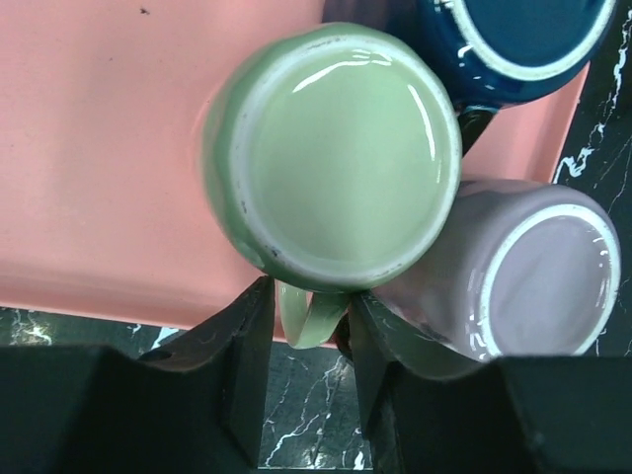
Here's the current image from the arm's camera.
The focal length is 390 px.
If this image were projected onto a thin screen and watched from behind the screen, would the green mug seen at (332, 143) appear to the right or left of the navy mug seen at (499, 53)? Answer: right
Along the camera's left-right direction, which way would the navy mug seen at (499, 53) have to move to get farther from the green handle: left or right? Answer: right
